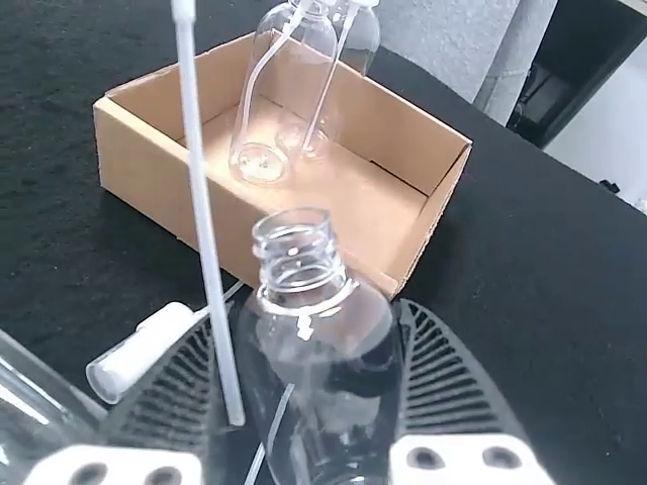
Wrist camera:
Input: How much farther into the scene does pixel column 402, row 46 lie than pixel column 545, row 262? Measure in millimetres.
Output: 244
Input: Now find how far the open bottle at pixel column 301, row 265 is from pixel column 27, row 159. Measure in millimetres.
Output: 200
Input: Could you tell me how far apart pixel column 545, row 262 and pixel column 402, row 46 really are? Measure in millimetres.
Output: 351
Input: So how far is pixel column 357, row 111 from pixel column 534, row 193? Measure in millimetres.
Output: 166
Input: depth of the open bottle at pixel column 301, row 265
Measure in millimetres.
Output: 98
